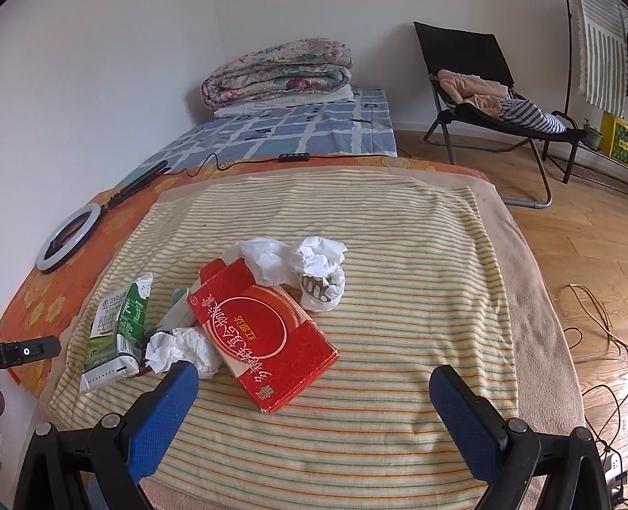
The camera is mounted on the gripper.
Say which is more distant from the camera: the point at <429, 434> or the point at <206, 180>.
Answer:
The point at <206, 180>.
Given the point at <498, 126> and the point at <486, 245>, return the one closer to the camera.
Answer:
The point at <486, 245>.
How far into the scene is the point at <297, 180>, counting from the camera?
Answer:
About 46.2 centimetres.
